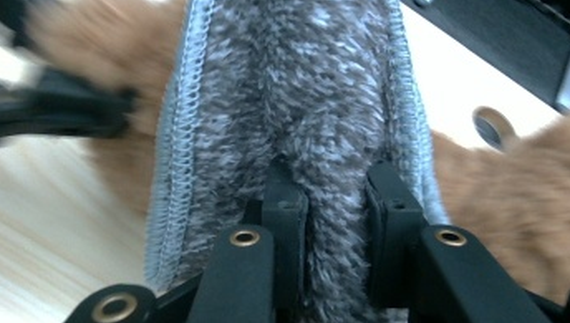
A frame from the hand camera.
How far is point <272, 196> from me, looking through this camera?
0.078 m.
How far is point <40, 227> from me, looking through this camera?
0.190 m.
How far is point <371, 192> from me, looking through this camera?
0.078 m.
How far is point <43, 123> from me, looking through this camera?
0.105 m.
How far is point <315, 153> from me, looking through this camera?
0.081 m.
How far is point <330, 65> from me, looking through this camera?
0.081 m.
